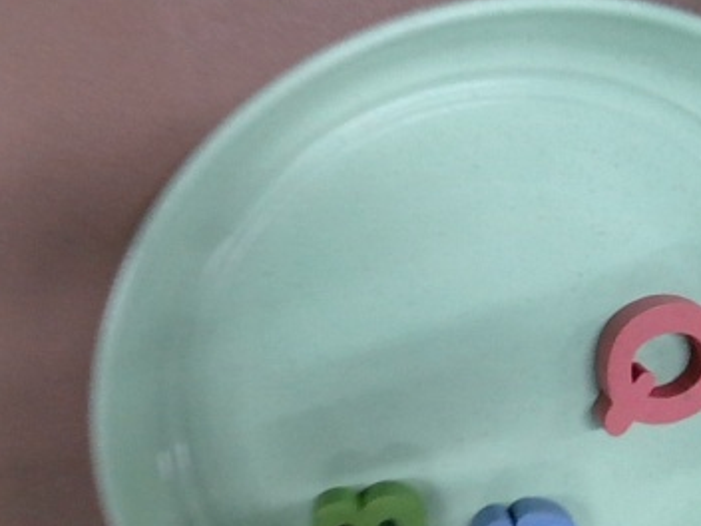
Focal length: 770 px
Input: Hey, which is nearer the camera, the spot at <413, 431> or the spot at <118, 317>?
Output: the spot at <118, 317>
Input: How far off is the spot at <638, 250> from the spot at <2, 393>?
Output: 6.7 in
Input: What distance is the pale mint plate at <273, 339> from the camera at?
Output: 7.8 in
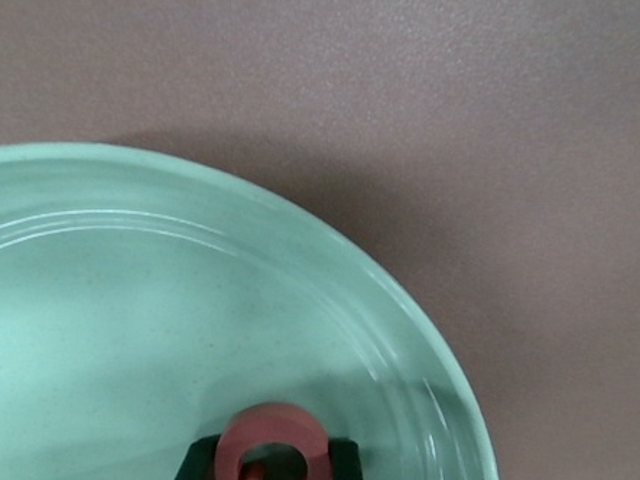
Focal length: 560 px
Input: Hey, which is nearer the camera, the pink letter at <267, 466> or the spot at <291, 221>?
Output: the spot at <291, 221>
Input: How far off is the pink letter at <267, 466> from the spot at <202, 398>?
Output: 1.0 in
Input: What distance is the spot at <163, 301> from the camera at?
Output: 5.7 in
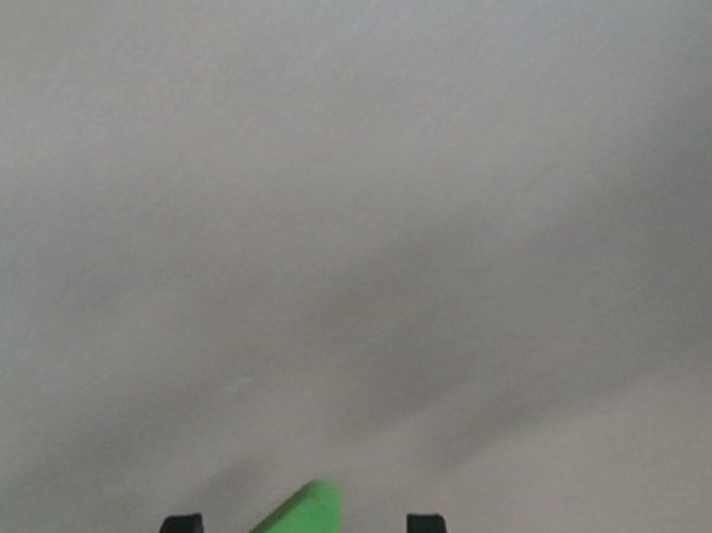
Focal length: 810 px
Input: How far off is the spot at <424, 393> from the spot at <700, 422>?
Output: 2.9 in
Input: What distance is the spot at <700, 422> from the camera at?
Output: 8.3 in
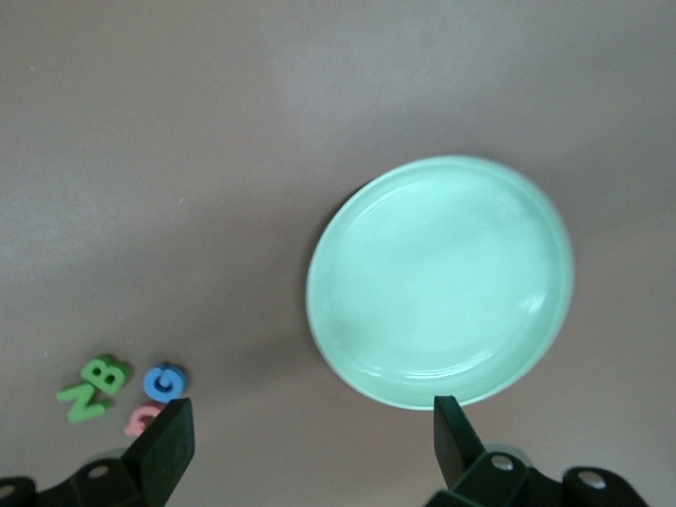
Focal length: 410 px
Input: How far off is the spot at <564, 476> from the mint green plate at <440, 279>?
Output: 9.1 in
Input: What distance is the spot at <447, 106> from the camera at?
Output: 11.7 in
